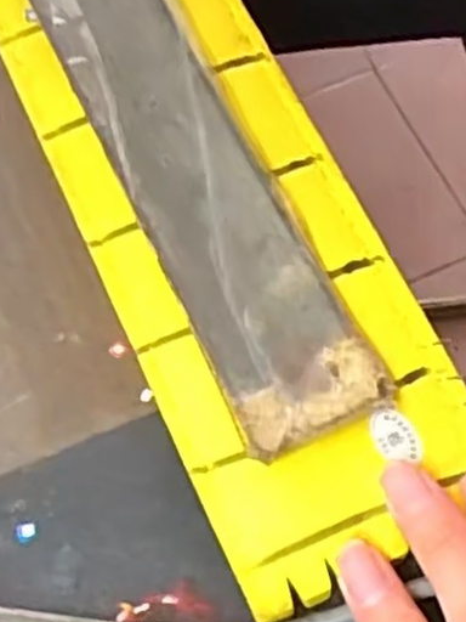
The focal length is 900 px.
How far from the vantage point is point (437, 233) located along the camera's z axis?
1.025m

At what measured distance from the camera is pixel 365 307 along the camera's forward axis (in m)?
0.267

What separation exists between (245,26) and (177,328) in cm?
11.5

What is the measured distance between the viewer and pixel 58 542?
253 millimetres

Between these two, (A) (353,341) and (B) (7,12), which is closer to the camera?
(A) (353,341)

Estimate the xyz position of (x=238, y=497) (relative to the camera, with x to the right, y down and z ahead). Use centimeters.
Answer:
(0.1, 5.1, 24.2)

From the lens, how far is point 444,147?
98.8 centimetres

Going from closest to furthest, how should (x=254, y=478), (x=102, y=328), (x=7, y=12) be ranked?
(x=254, y=478)
(x=102, y=328)
(x=7, y=12)

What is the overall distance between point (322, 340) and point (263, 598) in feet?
0.241

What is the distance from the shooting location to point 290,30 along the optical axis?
64.7 cm

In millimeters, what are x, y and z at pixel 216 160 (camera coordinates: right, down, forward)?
(-4, -45, 288)

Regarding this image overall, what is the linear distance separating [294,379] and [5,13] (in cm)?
16.9

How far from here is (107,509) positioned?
256 mm

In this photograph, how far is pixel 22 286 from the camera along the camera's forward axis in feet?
0.975

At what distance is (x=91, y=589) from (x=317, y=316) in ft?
0.323

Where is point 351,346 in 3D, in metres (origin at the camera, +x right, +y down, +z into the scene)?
(0.033, 0.010, 0.253)

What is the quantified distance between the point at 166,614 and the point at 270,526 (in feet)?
0.119

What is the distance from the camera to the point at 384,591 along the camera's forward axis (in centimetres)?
22.0

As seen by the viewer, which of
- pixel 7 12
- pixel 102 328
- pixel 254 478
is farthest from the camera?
pixel 7 12

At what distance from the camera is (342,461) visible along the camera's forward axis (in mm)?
243

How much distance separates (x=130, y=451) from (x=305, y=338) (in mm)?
60

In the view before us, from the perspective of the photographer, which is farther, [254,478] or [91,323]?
[91,323]
